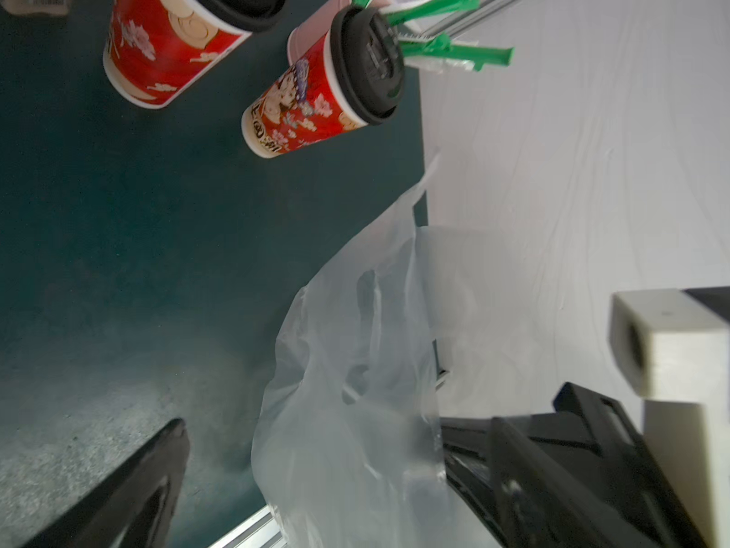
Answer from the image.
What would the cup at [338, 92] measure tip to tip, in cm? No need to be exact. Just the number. 16
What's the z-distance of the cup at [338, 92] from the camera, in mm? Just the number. 242
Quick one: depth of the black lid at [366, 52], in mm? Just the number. 233
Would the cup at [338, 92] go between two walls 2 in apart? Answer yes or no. No.
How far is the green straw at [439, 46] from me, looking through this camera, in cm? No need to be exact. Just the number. 30
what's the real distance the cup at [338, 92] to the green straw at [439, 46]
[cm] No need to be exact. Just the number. 13
